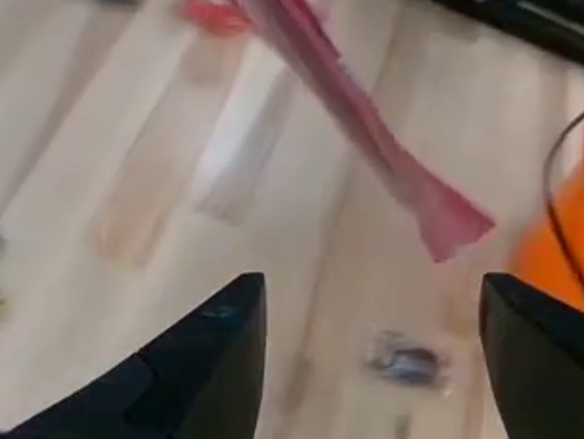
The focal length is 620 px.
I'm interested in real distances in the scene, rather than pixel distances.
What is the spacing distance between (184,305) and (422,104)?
247 mm

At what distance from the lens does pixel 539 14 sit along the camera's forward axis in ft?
1.826

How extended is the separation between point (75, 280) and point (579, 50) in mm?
465

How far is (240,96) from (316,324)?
6.85 inches

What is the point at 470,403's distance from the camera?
0.377 meters

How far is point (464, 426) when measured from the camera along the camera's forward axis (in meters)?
0.369

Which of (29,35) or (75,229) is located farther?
(29,35)

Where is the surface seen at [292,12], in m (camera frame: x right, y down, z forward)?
(0.000, -0.052, 0.156)

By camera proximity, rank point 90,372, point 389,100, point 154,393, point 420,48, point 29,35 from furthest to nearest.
point 420,48
point 389,100
point 29,35
point 90,372
point 154,393

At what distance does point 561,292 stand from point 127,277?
254 mm

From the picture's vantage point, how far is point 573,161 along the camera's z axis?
19.48 inches

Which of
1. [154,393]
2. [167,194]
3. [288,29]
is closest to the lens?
[154,393]

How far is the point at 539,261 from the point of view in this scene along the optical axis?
38.0 centimetres

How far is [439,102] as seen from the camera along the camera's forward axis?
49.1 cm

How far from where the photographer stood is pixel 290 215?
0.411 m

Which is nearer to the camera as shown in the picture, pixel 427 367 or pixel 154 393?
pixel 154 393

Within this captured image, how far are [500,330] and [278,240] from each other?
30.7 cm

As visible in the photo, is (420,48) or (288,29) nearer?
(288,29)

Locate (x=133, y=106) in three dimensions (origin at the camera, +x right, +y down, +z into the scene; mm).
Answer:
(-106, -76, 424)

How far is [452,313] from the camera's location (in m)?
0.403

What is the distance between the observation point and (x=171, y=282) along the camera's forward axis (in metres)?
0.372

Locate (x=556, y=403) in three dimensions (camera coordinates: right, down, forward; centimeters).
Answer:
(3.4, 2.4, 7.9)

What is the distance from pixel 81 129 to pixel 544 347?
0.374 metres
